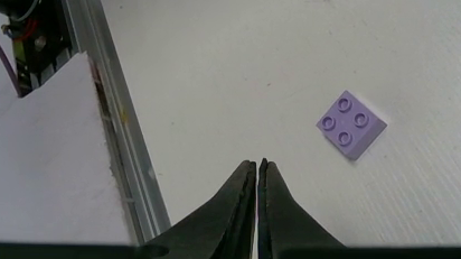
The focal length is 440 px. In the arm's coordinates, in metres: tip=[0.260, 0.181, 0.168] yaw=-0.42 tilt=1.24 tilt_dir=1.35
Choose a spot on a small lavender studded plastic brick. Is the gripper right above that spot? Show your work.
Small lavender studded plastic brick: pixel (349, 125)
Going straight down, the gripper lands at: (385, 212)
Error right in the image ≈ -0.016 m
Error up in the image ≈ 0.054 m
Image right, in the arm's axes = (cos(yaw), sin(yaw)) = (cos(-0.42), sin(-0.42)) = (0.913, -0.408)
Image up, in the arm's axes = (-sin(yaw), cos(yaw)) = (0.408, 0.913)
Move = error right * image right + error up * image up = -0.016 * (0.913, -0.408) + 0.054 * (0.408, 0.913) = (0.007, 0.056) m
New position = tip + move = (0.260, 0.181) + (0.007, 0.056) = (0.267, 0.237) m
Length of the move = sqrt(0.007^2 + 0.056^2) = 0.056 m
Lined up (within 0.02 m)? 0.056 >= 0.02, so no
